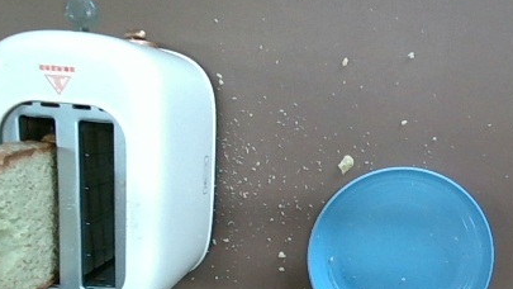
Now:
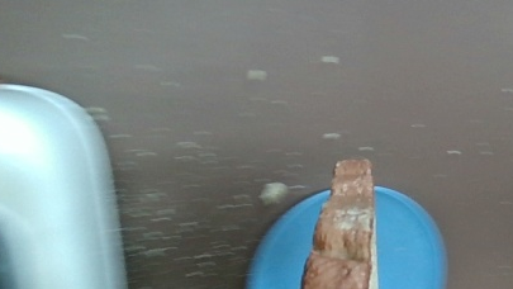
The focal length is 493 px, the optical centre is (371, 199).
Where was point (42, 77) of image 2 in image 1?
[188, 48]
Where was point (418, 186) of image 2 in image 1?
[483, 183]
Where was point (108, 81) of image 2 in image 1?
[231, 55]
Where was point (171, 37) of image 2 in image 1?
[282, 25]
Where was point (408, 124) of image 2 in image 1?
[480, 123]
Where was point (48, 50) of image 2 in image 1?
[195, 28]
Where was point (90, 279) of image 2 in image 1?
[173, 185]
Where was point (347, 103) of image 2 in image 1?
[423, 95]
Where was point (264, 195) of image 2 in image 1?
[337, 165]
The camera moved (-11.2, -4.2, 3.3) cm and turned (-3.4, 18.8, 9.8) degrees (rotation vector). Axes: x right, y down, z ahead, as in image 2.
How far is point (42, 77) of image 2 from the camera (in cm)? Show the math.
Match in image 1: (188, 48)
Lens distortion: small
Without the rotation = (188, 48) rotated by (3.4, -18.8, -9.8) degrees = (-72, 35)
Disparity in x = -72 - 42 = -114 px
Pixels from centre = -72 - 371 = -443 px
Depth = (focal length × move right - pixels from centre × move ahead) / disparity = (493 × (-11.2) - (-443) × 3.3) / (-114) = (-5521.6 - (-1461.9)) / (-114) = -4059.7 / (-114) = 35.6 cm
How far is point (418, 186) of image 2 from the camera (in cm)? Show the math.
Match in image 1: (483, 183)
Lens distortion: small
Without the rotation = (483, 183) rotated by (3.4, -18.8, -9.8) degrees = (313, 149)
Disparity in x = 313 - 418 = -105 px
Pixels from centre = 313 - 371 = -58 px
Depth = (focal length × move right - pixels from centre × move ahead) / disparity = (493 × (-11.2) - (-58) × 3.3) / (-105) = (-5521.6 - (-191.4)) / (-105) = -5330.2 / (-105) = 50.8 cm
